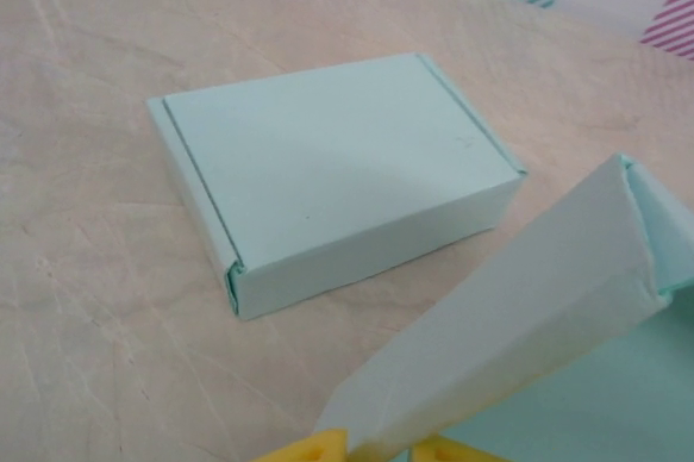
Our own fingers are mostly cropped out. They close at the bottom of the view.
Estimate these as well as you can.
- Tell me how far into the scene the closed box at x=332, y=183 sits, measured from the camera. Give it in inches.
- 8.0 inches
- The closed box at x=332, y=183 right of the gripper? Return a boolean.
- false
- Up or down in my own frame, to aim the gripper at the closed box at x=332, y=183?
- up
